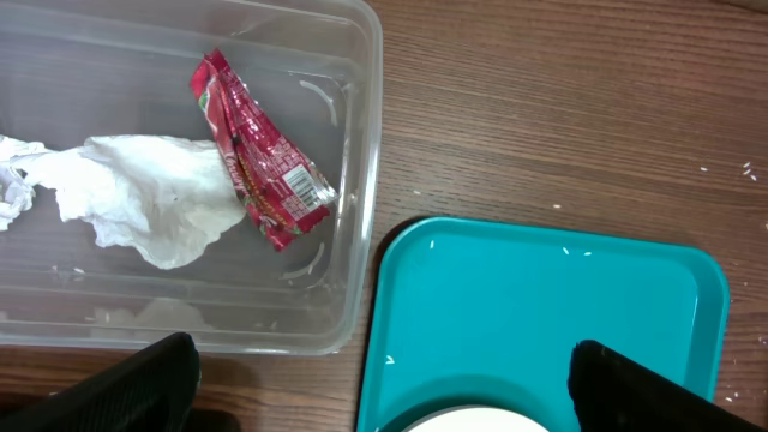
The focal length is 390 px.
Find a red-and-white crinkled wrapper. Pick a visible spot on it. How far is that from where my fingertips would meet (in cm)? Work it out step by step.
Where the fingertips would meet: at (381, 355), depth ≈ 9.5 cm
Red-and-white crinkled wrapper: at (286, 193), depth ≈ 27.9 cm
Ahead = object depth - fingertip depth = 27.9 - 9.5 = 18.4 cm
Right of the fingertips ≈ -7.0 cm
Down from the fingertips ≈ -5.0 cm
Total distance = sqrt(ahead^2 + right^2 + down^2) = sqrt(18.4^2 + (-7.0)^2 + (-5.0)^2) = 20.3 cm
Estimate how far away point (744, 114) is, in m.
0.343
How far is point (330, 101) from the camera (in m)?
0.295
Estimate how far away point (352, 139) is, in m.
0.299
